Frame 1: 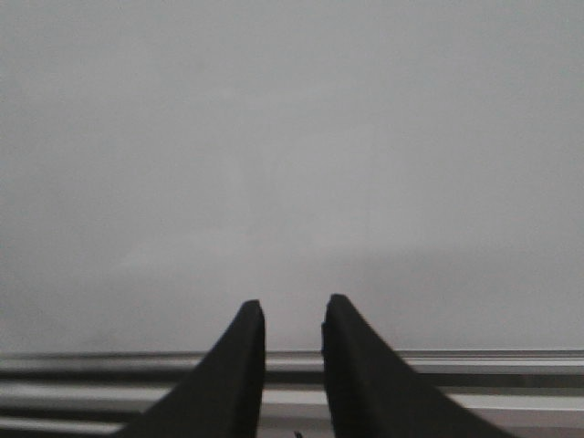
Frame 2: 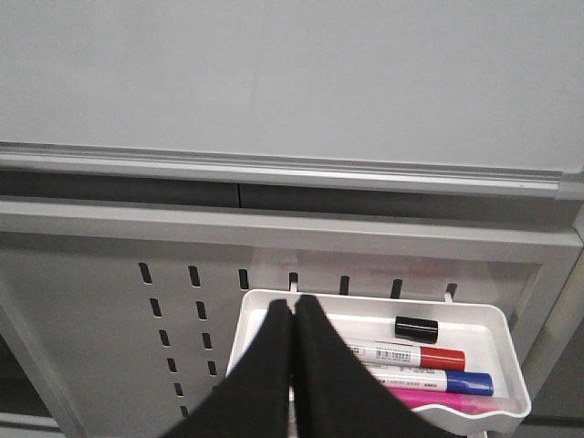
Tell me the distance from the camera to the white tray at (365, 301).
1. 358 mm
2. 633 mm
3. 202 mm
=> 1
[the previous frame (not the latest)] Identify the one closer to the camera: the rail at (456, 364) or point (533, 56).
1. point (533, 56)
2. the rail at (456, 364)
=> 1
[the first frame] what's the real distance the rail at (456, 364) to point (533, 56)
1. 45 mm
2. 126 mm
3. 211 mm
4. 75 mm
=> 3
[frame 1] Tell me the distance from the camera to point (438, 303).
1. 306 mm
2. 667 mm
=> 1
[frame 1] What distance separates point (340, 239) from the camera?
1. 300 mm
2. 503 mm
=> 1
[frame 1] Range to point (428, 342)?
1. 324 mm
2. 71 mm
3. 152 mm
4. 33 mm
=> 1
